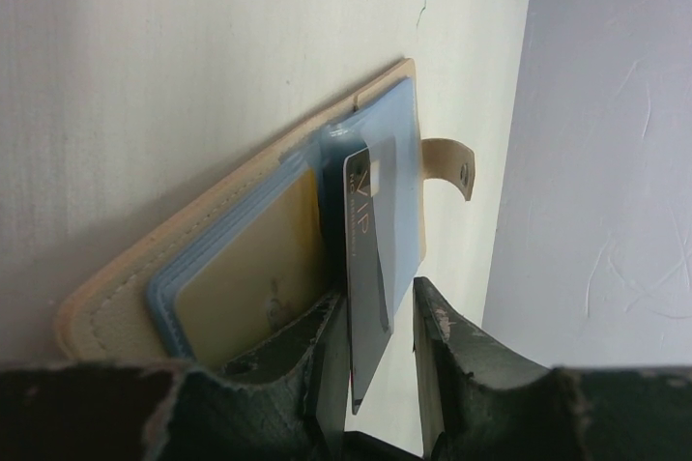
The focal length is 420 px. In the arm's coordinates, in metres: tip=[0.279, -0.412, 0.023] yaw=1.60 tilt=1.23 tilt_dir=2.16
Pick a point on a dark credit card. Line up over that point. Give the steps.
Dark credit card: pixel (368, 239)
Where the gripper would land: (376, 281)
Gap right in the image ~ -0.004 m
Gap up in the image ~ 0.017 m
Image right, in the arm's axes = (cos(yaw), sin(yaw)) = (cos(1.60), sin(1.60)) = (-0.029, 1.000)
Image up, in the arm's axes = (-sin(yaw), cos(yaw)) = (-1.000, -0.029)
Move = gap right * image right + gap up * image up = -0.004 * (-0.029, 1.000) + 0.017 * (-1.000, -0.029) = (-0.017, -0.004) m
New position = tip + move = (0.279, -0.412) + (-0.017, -0.004) = (0.262, -0.416) m
Distance to move = sqrt((-0.017)**2 + (-0.004)**2) = 0.017 m
Lined up already (within 0.02 m)? 0.017 < 0.02, so yes
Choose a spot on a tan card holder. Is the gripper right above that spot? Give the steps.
Tan card holder: pixel (115, 297)
Where the gripper would land: (376, 281)
Gap right in the image ~ -0.081 m
Gap up in the image ~ 0.033 m (as if seen from straight overhead; perspective puts the point's pixel below the landing spot)
Image right, in the arm's axes = (cos(yaw), sin(yaw)) = (cos(1.60), sin(1.60)) = (-0.029, 1.000)
Image up, in the arm's axes = (-sin(yaw), cos(yaw)) = (-1.000, -0.029)
Move = gap right * image right + gap up * image up = -0.081 * (-0.029, 1.000) + 0.033 * (-1.000, -0.029) = (-0.031, -0.082) m
New position = tip + move = (0.279, -0.412) + (-0.031, -0.082) = (0.248, -0.494) m
Distance to move = sqrt((-0.031)**2 + (-0.082)**2) = 0.088 m
Lined up (within 0.02 m)? 0.088 >= 0.02, so no
